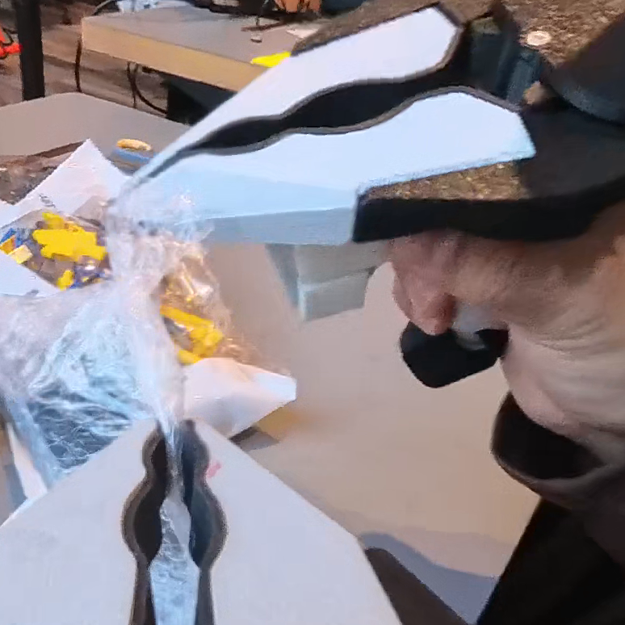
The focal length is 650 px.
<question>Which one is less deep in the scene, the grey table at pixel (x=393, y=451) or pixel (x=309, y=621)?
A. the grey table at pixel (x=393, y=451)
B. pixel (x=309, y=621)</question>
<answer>B</answer>
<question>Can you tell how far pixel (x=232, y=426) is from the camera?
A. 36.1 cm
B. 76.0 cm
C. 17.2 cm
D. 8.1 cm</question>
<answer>A</answer>
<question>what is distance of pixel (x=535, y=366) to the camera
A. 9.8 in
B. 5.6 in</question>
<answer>A</answer>
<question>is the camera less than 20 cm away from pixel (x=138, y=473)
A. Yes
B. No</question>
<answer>A</answer>
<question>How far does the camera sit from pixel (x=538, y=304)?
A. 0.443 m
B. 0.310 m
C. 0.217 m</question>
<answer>C</answer>
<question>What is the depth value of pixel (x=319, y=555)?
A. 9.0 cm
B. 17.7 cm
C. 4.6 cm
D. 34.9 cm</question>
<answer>A</answer>
